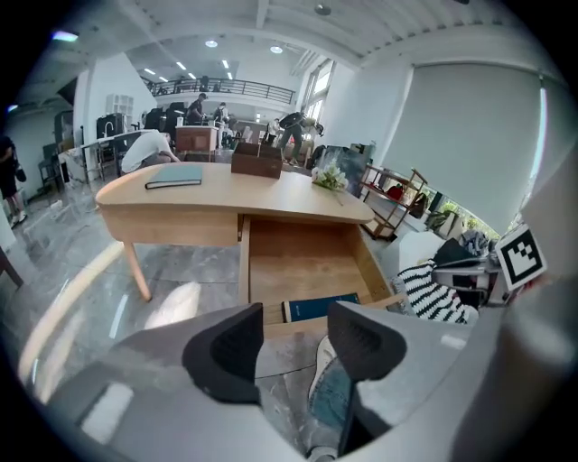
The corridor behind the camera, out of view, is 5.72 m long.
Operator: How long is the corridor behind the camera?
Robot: The corridor behind the camera is 5.72 m long.
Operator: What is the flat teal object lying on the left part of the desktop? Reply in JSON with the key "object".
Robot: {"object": "book"}
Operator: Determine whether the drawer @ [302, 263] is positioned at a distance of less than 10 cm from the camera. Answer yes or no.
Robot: No
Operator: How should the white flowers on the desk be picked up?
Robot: Grip them gently by the stems so the blooms aren't crushed.
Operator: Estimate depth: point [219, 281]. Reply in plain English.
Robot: The range from the camera to point [219, 281] is 56.5 cm.
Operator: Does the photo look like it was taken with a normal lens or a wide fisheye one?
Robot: It looks like a wide fisheye lens, with curved lines and dark corners.
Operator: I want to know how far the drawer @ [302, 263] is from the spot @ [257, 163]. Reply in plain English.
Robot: The distance separating the drawer @ [302, 263] and the spot @ [257, 163] is roughly 38.9 cm.
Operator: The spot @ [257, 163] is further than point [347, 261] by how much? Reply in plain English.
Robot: How much farther the spot @ [257, 163] is than point [347, 261] from the camera: 7.9 cm.
